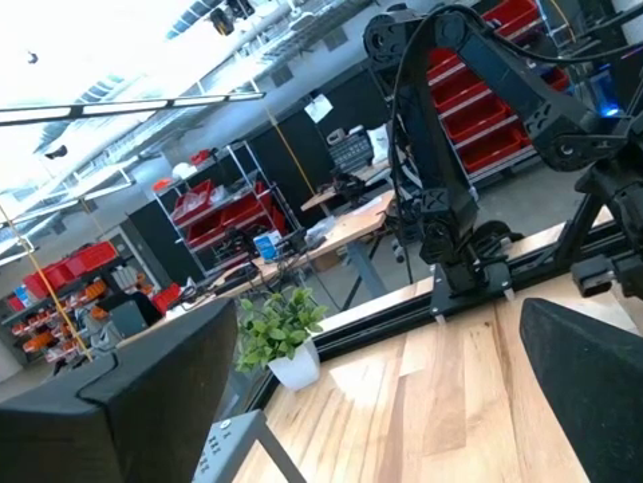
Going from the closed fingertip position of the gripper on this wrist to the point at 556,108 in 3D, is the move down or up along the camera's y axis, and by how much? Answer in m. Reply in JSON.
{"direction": "up", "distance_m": 0.163}

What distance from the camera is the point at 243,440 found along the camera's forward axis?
0.322 metres

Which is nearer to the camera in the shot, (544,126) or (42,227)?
(544,126)

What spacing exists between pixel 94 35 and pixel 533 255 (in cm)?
409.2

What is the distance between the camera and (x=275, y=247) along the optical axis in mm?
2421

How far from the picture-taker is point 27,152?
4493mm

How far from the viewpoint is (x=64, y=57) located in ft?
11.942

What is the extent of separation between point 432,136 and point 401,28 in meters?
0.137

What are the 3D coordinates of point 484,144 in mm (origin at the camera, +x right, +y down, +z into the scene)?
(1572, -935, 4107)

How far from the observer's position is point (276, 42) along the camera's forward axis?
4.693 meters

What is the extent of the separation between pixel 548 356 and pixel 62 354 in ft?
11.990

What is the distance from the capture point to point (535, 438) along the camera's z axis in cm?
37.1

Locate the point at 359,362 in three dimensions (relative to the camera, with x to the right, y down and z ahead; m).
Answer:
(0.061, 0.190, 0.674)

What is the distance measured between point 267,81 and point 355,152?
1.348 m

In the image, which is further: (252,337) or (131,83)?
(131,83)

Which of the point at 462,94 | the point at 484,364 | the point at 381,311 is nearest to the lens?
the point at 484,364

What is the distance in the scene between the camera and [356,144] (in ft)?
14.348

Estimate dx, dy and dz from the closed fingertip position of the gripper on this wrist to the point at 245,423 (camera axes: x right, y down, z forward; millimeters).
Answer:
(-74, 121, 229)

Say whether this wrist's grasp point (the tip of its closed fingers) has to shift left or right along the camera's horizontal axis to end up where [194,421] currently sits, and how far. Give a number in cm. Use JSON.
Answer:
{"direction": "left", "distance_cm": 4.0}

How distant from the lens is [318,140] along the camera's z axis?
4806mm

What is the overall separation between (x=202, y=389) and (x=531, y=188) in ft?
13.069

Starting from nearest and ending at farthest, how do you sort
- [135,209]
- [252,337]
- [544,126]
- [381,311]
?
1. [544,126]
2. [252,337]
3. [381,311]
4. [135,209]

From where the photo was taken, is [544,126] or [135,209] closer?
[544,126]

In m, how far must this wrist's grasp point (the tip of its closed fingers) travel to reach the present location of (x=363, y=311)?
0.727

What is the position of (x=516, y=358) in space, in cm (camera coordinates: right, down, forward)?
(22.3, 13.4, 48.2)

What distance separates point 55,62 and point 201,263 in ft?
7.787

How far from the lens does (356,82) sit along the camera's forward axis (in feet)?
14.995
